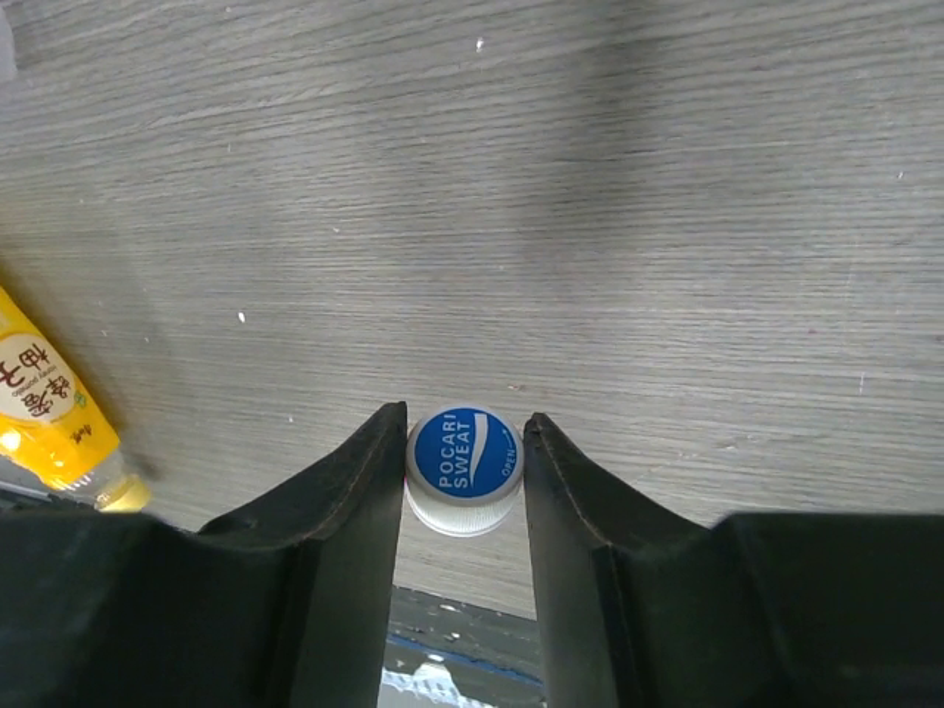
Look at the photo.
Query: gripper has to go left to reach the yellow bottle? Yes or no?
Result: yes
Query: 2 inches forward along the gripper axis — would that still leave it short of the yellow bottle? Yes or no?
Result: yes
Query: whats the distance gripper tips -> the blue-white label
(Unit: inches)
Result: approximately 0.5 inches
